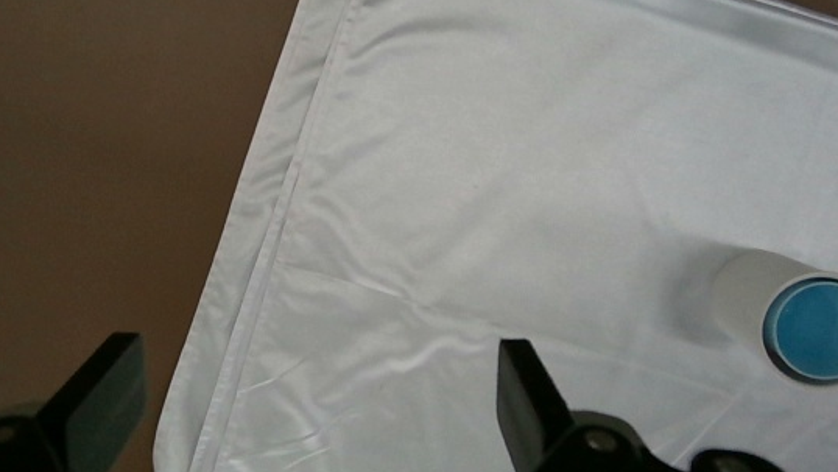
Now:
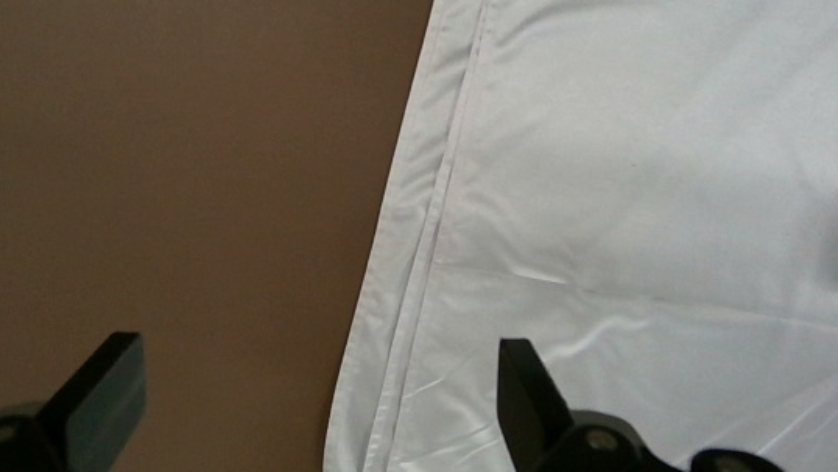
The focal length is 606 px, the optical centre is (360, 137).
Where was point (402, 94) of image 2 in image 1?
[260, 95]
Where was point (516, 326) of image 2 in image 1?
[351, 334]
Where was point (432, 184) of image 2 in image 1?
[280, 184]
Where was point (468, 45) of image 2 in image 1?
[323, 56]
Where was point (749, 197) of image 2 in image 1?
[591, 231]
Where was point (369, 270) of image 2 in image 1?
[216, 261]
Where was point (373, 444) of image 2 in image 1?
[204, 436]
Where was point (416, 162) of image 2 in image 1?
[267, 162]
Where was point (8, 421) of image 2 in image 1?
on the gripper
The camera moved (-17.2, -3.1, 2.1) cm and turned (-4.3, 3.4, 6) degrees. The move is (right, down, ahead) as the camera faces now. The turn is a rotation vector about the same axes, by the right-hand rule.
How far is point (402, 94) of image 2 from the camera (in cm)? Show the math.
Same point in image 1: (260, 95)
Lens distortion: small
Without the rotation = (260, 95) rotated by (4.3, -3.4, -6) degrees = (215, 61)
Shift in x = 215 - 402 = -187 px
Pixels from centre = 215 - 360 = -145 px
Depth = (focal length * move right - pixels from centre * move ahead) / shift = (606 * (-17.2) - (-145) * 2.1) / (-187) = (-10423.2 - (-304.5)) / (-187) = -10118.7 / (-187) = 54.1 cm
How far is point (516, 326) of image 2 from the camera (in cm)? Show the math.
Same point in image 1: (351, 334)
Lens distortion: small
Without the rotation = (351, 334) rotated by (4.3, -3.4, -6) degrees = (333, 287)
Shift in x = 333 - 516 = -183 px
Pixels from centre = 333 - 360 = -27 px
Depth = (focal length * move right - pixels from centre * move ahead) / shift = (606 * (-17.2) - (-27) * 2.1) / (-183) = (-10423.2 - (-56.7)) / (-183) = -10366.5 / (-183) = 56.6 cm
